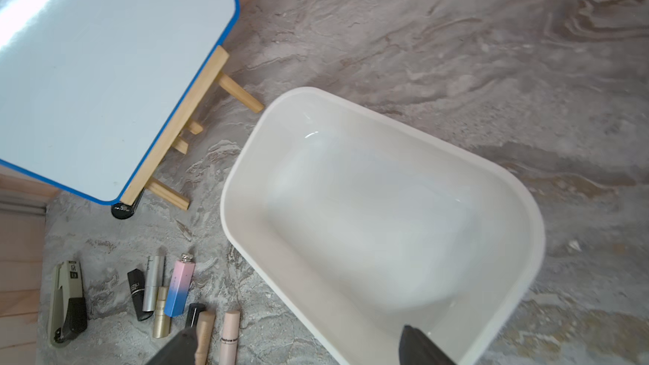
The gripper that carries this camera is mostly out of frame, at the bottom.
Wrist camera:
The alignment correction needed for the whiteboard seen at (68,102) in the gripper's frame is 26.1 cm to the left and 5.8 cm up.
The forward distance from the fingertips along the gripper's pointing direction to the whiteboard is 22.5 cm.
